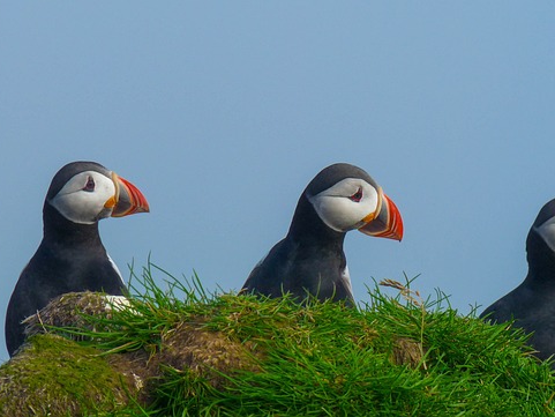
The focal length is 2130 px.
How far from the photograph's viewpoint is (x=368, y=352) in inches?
387

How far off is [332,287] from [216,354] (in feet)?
15.1

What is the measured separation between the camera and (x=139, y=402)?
30.0 feet

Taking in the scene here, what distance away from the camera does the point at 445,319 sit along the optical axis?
1142 centimetres

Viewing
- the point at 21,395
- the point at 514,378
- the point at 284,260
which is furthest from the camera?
the point at 284,260

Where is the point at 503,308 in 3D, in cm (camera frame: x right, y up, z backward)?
(152, -68, -1432)

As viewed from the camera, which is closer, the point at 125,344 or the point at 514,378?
the point at 125,344

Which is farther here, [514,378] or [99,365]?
[514,378]

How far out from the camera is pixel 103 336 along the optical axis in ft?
31.7

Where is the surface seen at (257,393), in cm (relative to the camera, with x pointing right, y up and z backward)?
(-8, -77, -894)

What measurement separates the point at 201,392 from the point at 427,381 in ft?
3.86

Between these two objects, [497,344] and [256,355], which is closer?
[256,355]

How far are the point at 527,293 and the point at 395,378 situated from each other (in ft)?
17.7

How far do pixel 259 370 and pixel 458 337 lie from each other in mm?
2273

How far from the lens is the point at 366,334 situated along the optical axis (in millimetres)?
10418

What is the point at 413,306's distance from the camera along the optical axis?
37.9 ft

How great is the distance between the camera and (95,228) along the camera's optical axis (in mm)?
15247

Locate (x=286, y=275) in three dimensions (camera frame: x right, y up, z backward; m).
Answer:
(0.06, -0.43, -13.76)

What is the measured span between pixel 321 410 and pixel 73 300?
70.0 inches

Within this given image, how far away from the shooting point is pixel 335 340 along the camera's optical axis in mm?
10060

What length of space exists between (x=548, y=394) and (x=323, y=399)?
2.51 metres

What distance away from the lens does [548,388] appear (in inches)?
448

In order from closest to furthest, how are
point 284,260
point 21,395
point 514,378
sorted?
point 21,395, point 514,378, point 284,260
